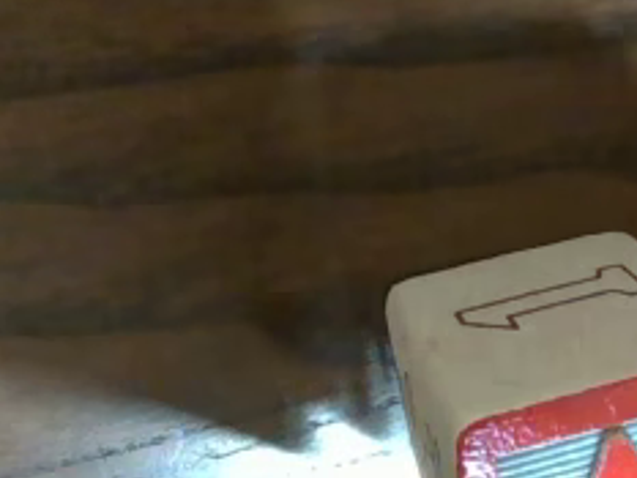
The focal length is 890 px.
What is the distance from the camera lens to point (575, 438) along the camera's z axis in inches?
2.94

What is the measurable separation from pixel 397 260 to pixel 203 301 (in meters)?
0.022

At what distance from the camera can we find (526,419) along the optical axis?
0.074 meters

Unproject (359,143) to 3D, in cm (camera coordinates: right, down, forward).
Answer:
(0.5, -1.0, 9.5)

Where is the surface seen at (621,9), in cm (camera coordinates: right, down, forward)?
(3.2, -2.4, 9.3)

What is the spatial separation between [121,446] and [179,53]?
0.151ft

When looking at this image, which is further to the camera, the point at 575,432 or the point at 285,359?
the point at 285,359

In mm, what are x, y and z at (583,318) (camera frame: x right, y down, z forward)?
(26, 8, 84)

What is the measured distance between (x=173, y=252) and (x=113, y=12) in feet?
0.084

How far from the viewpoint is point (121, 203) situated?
0.095 metres

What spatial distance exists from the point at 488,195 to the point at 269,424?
3.7cm

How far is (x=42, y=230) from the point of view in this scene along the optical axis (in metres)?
0.095

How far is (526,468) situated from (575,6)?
0.158ft

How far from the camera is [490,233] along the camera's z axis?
100 millimetres

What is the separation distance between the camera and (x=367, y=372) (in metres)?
0.105

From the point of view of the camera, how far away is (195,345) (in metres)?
0.101

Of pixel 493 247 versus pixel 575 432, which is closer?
pixel 575 432

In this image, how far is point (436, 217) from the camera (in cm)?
9.9

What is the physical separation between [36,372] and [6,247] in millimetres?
15

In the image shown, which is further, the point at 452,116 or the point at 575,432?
the point at 452,116

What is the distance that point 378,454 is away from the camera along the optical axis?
0.109 meters
